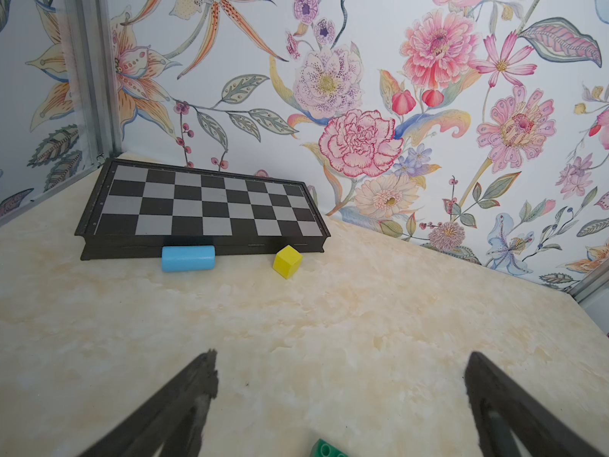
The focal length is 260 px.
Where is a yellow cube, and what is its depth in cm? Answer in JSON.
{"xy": [288, 259], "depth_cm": 36.9}
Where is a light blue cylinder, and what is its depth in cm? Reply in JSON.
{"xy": [181, 258], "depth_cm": 31.3}
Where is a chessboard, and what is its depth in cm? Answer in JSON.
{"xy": [153, 205], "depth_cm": 34.1}
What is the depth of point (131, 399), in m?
0.220
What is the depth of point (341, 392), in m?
0.289
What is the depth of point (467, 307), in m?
0.493
